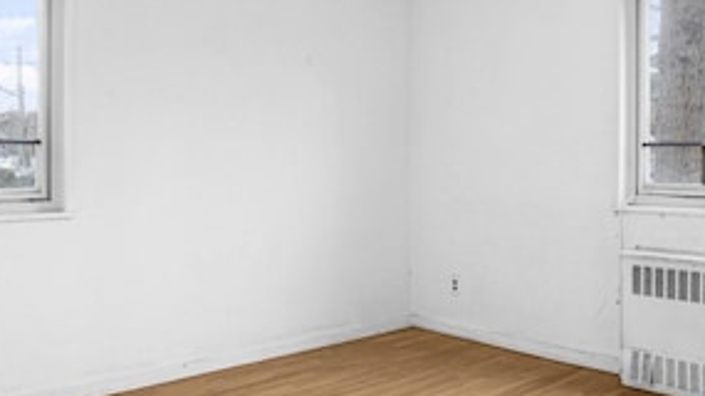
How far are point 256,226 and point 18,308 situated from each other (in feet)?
4.47

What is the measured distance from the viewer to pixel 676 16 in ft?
13.6

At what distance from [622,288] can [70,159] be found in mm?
3031

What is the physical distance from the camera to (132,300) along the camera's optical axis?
4.50 m

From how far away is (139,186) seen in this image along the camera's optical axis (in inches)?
177

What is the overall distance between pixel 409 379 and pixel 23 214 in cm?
218

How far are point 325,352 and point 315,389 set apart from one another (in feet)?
2.60

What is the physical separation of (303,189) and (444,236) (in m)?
1.08

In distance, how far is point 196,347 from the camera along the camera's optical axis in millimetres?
4718

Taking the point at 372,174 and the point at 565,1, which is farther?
the point at 372,174

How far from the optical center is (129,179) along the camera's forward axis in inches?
176

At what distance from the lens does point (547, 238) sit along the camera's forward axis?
476 cm

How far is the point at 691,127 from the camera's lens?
408 centimetres

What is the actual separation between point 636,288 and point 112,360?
286 cm

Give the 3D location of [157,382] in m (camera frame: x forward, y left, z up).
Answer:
(4.55, 1.05, -1.02)

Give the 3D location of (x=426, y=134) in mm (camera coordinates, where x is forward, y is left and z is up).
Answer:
(5607, -563, 464)

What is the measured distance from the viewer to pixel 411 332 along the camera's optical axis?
553 cm

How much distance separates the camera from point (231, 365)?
4.82 meters

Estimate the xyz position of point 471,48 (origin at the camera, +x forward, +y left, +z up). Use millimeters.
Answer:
(5223, -834, 1036)

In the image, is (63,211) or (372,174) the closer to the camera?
(63,211)

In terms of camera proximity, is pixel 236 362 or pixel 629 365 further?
pixel 236 362
